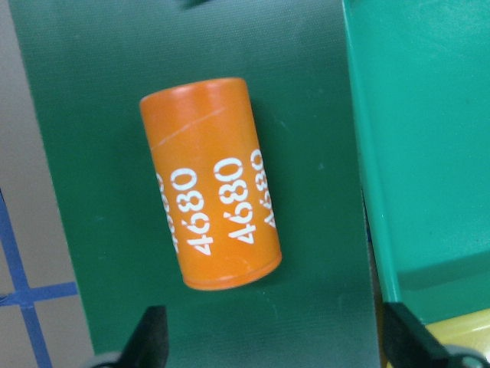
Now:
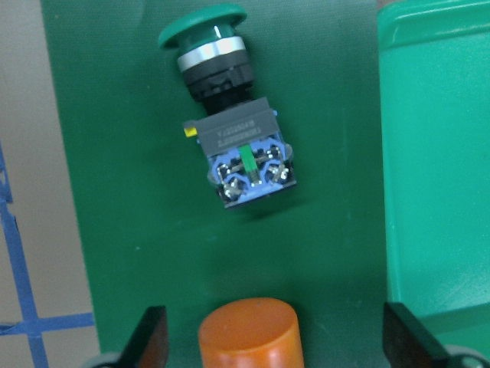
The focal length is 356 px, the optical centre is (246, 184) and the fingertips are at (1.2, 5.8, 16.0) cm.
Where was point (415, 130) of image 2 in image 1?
[395, 81]
